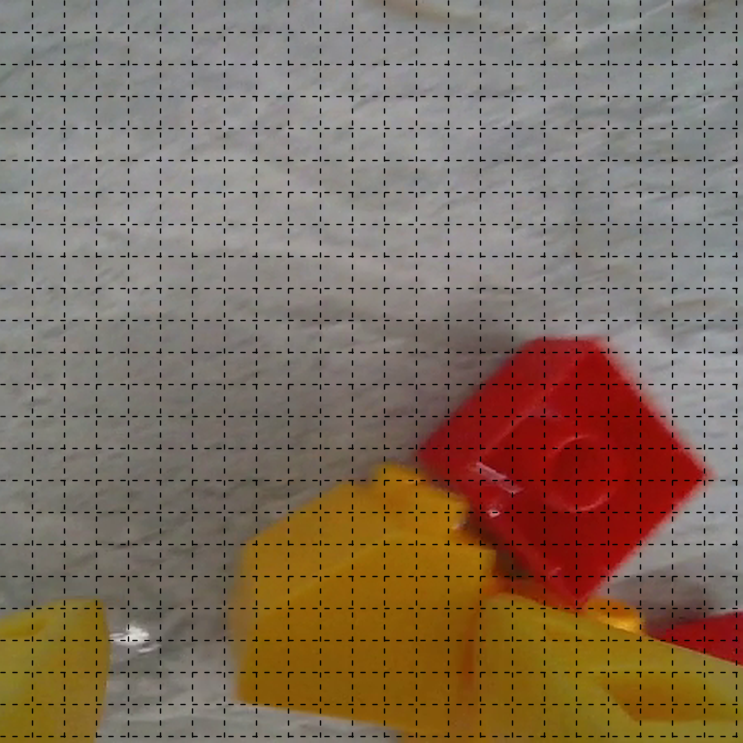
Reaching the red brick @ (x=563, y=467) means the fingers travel 4 cm right, 2 cm up and 2 cm forward.
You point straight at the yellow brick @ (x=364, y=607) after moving 1 cm right and 0 cm up.
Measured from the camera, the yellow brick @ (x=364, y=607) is 9 cm away.
